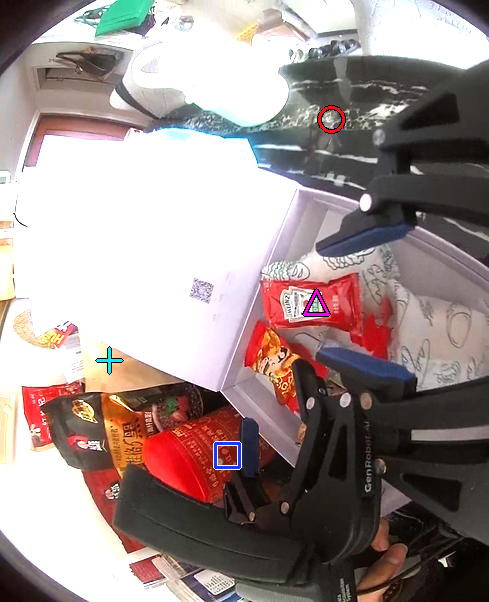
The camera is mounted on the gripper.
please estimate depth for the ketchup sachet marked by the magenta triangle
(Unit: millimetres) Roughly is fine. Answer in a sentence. In this image, the depth of the ketchup sachet marked by the magenta triangle is roughly 147 mm.
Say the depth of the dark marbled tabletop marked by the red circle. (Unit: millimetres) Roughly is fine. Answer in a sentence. In camera coordinates, the dark marbled tabletop marked by the red circle has a depth of 188 mm.
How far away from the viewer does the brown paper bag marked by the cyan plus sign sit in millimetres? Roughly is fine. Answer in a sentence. The brown paper bag marked by the cyan plus sign lies at roughly 267 mm from the camera.
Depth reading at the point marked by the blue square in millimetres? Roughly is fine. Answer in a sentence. The camera's distance to the point marked by the blue square comes out to 209 mm.
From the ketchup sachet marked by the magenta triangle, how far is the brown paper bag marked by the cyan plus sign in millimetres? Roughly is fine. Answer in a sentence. The ketchup sachet marked by the magenta triangle and the brown paper bag marked by the cyan plus sign sit about 287 mm from each other.
